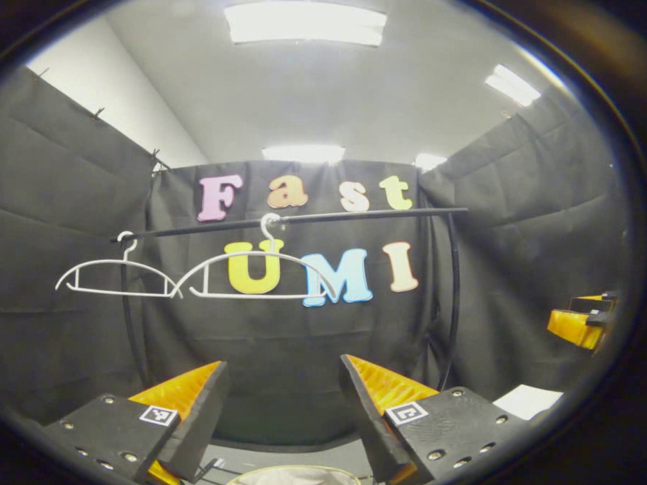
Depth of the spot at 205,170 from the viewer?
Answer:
roughly 1.4 meters
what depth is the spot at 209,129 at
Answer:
roughly 2.3 meters
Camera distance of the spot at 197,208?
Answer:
roughly 1.3 meters
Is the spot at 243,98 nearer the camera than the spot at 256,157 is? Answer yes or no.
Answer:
yes
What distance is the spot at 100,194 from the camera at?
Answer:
roughly 0.8 meters
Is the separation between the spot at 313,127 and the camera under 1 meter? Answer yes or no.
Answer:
no
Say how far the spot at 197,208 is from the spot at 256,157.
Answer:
roughly 2.0 meters
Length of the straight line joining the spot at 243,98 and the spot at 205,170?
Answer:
roughly 1.3 meters
